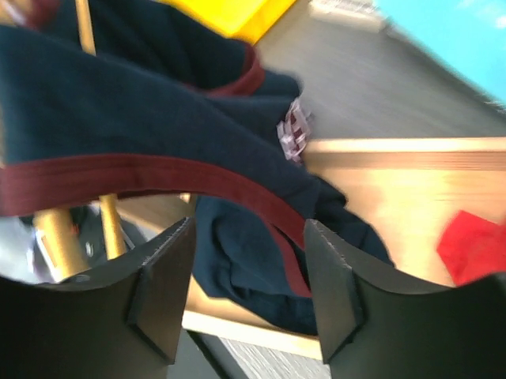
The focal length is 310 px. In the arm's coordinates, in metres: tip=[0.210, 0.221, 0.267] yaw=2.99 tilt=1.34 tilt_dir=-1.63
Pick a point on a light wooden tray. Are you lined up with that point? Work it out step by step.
Light wooden tray: at (406, 185)
Going straight down, the gripper lands at: (324, 292)
Error right in the image ≈ 0.108 m
Error up in the image ≈ 0.116 m
Image right, in the arm's axes = (cos(yaw), sin(yaw)) = (cos(2.99), sin(2.99)) = (-0.989, 0.151)
Image up, in the arm's axes = (-sin(yaw), cos(yaw)) = (-0.151, -0.989)
Move = error right × image right + error up × image up = 0.108 × (-0.989, 0.151) + 0.116 × (-0.151, -0.989) = (-0.124, -0.098) m
Target = tip + move = (0.210, 0.221) + (-0.124, -0.098) = (0.086, 0.123) m
Distance to move = √((-0.124)² + (-0.098)²) = 0.158 m
Lined up (within 0.02 m)? 0.158 ≥ 0.02, so no
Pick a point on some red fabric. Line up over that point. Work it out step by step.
Red fabric: at (471, 248)
Going straight down, the gripper lands at: (324, 292)
Error right in the image ≈ 0.151 m
Error up in the image ≈ 0.033 m
Image right, in the arm's axes = (cos(yaw), sin(yaw)) = (cos(2.99), sin(2.99)) = (-0.989, 0.151)
Image up, in the arm's axes = (-sin(yaw), cos(yaw)) = (-0.151, -0.989)
Move = error right × image right + error up × image up = 0.151 × (-0.989, 0.151) + 0.033 × (-0.151, -0.989) = (-0.154, -0.010) m
Target = tip + move = (0.210, 0.221) + (-0.154, -0.010) = (0.056, 0.211) m
Distance to move = √((-0.154)² + (-0.010)²) = 0.154 m
Lined up already (within 0.02 m)? 0.154 ≥ 0.02, so no
